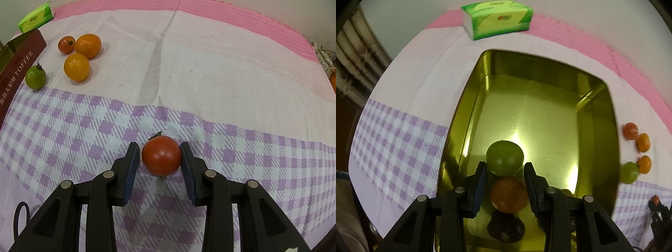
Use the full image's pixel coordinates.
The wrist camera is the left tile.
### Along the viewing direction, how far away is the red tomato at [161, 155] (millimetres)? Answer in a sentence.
That's 98 millimetres.

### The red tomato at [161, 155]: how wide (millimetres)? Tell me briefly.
Around 31 millimetres, I'd say.

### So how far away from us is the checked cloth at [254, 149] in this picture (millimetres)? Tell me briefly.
Close to 122 millimetres.

